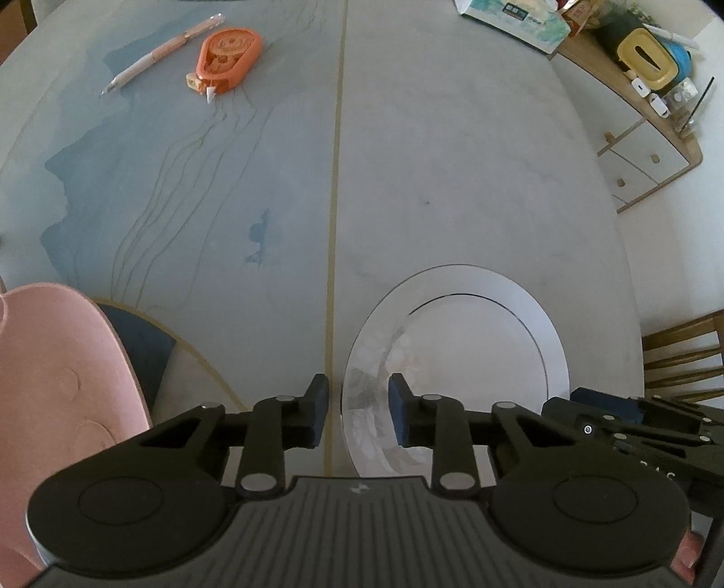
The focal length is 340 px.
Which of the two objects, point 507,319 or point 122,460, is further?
point 507,319

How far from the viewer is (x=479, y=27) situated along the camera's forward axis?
33.8 centimetres

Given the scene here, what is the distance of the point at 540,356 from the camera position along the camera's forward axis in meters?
0.194

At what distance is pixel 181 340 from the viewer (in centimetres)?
16.2

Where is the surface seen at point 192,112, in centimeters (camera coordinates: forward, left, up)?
(19.7, 12.1, 13.8)

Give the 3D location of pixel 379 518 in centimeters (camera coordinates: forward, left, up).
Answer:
(5.0, -0.4, -3.8)

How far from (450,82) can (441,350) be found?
0.261 metres

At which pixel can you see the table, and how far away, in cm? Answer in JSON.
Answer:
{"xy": [452, 180], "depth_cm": 23.5}

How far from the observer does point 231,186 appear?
0.625 ft

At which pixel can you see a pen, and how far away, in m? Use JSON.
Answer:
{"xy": [163, 51], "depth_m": 0.197}

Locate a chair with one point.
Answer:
(683, 357)

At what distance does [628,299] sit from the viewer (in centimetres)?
26.4

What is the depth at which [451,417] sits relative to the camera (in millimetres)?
89

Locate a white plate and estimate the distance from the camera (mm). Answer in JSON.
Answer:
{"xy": [475, 343], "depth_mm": 189}

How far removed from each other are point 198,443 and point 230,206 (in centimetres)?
15.3

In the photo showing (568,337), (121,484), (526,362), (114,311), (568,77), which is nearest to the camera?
(121,484)

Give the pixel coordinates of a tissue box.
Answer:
(516, 20)

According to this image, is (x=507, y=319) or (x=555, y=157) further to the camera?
(x=555, y=157)

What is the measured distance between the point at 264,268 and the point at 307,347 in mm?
50

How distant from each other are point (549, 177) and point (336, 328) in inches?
9.84

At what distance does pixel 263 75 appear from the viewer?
0.220 metres

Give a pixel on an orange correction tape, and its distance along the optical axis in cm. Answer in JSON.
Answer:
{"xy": [226, 59], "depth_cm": 19.9}

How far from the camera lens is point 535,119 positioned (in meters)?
0.296
